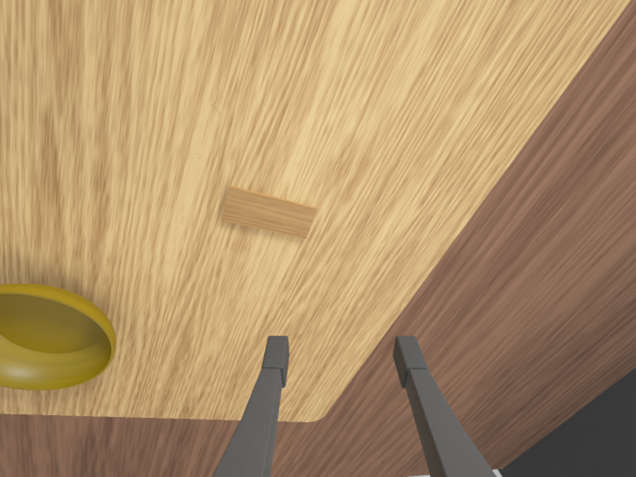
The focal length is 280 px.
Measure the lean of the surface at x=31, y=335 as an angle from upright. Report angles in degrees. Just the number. 90
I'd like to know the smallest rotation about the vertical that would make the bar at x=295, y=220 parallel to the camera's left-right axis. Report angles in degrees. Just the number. 20
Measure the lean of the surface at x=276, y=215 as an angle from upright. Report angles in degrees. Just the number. 90
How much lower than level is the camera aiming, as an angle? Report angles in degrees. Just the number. 57
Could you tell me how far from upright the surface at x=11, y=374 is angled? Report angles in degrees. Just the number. 19
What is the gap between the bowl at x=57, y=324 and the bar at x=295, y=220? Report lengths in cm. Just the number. 10
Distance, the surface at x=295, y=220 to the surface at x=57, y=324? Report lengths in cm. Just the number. 18
